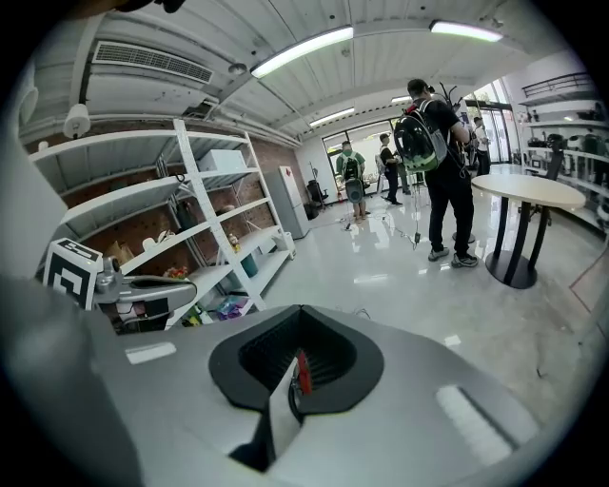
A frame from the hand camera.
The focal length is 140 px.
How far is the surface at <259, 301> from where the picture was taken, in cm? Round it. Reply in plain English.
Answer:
The surface at <259, 301> sits 139 cm from the camera.
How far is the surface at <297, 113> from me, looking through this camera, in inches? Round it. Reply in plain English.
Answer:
The surface at <297, 113> has a depth from the camera of 107 in.
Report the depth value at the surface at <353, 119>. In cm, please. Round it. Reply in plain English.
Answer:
From the viewpoint of this photo, the surface at <353, 119> is 386 cm away.
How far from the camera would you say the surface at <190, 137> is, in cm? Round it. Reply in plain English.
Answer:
The surface at <190, 137> sits 93 cm from the camera.
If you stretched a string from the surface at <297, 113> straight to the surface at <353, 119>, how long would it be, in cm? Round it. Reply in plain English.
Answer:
Straight-line distance, the surface at <297, 113> to the surface at <353, 119>: 243 cm.
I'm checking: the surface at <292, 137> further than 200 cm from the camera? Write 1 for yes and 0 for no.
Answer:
1
